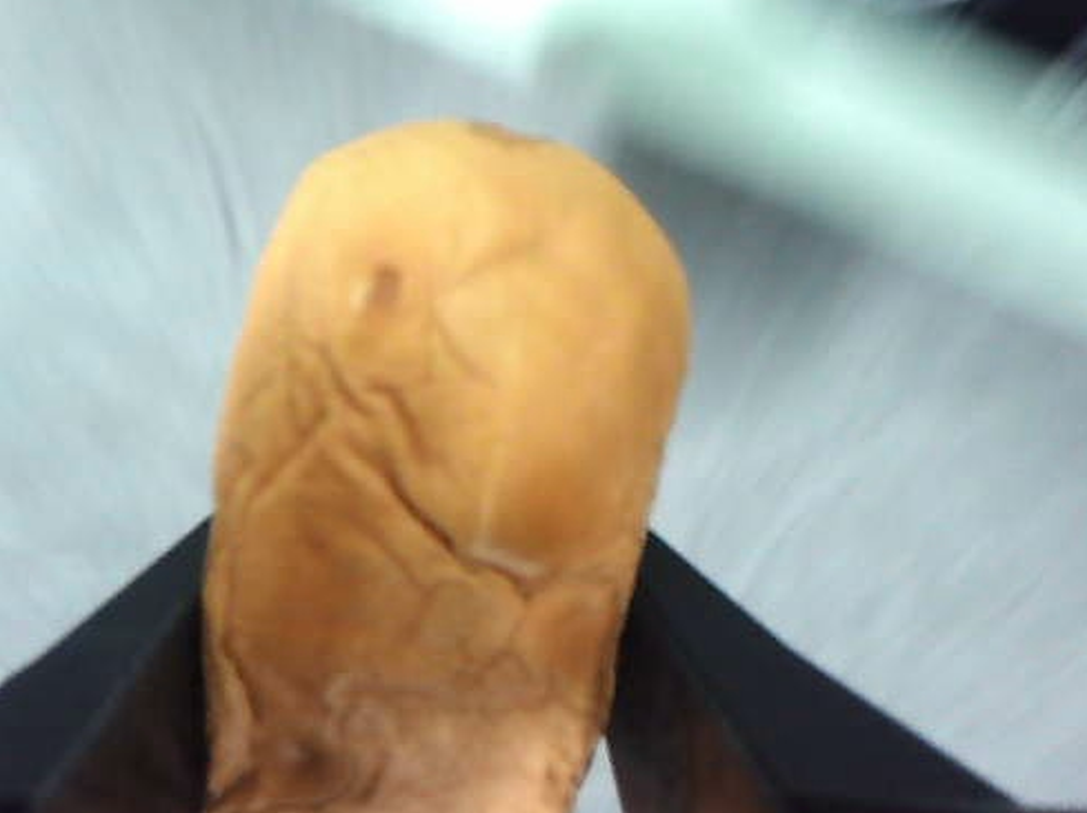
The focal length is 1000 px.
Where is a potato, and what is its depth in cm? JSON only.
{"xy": [441, 487], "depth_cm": 8.6}
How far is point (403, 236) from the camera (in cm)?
8.7
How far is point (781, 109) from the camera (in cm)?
19.8
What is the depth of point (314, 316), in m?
0.088
